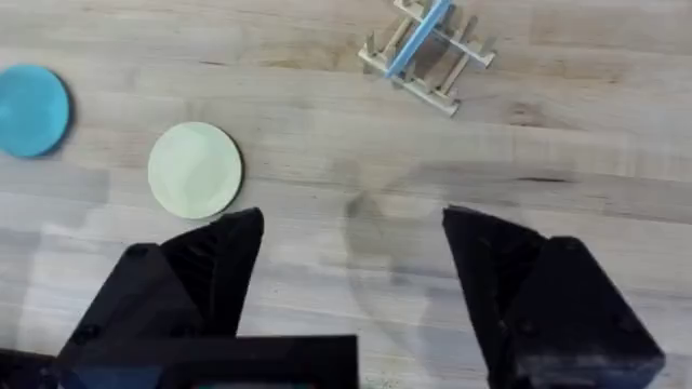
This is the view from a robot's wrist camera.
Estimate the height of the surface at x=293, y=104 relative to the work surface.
It's 0.0 cm up.
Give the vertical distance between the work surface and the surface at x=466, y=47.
It's 1.6 cm up.
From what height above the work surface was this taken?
The camera is at 45.7 cm.
